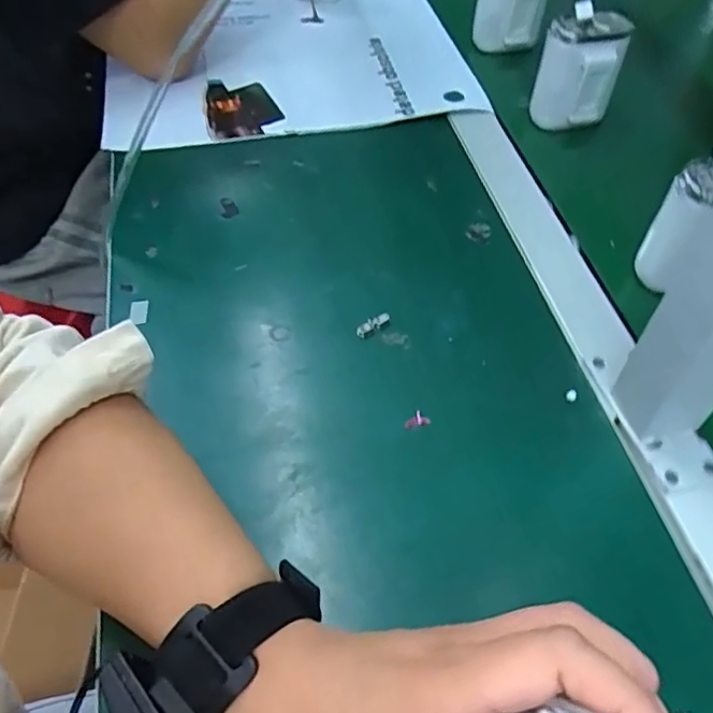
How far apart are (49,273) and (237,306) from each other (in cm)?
38.9

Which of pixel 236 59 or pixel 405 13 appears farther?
pixel 405 13

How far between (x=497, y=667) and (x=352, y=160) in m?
0.44

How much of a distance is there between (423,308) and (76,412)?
0.24 m

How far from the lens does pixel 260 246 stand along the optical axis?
47.3 cm

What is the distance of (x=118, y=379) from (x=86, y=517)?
6.6 cm

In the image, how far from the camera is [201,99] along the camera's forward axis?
604mm

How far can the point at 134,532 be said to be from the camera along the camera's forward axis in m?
0.25

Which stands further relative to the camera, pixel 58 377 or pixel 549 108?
pixel 549 108

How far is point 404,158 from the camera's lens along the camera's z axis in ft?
1.77

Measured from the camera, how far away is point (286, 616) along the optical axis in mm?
233

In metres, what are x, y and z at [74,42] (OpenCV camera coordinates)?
(-0.267, -0.296, 0.611)

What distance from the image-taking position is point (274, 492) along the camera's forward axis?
339mm

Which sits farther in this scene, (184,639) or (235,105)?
(235,105)

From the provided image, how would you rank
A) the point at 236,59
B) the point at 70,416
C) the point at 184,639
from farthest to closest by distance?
the point at 236,59, the point at 70,416, the point at 184,639

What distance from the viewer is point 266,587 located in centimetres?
24.3

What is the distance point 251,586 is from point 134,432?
0.10 metres

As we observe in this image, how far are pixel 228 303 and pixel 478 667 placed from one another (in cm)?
32.8

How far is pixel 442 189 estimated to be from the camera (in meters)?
0.52

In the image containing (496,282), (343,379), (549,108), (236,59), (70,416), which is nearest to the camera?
(70,416)

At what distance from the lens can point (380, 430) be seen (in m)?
0.37

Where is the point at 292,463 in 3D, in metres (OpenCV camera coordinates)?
(-0.036, 0.061, 0.350)

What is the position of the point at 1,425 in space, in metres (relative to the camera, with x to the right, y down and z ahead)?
(-0.159, 0.031, 0.278)
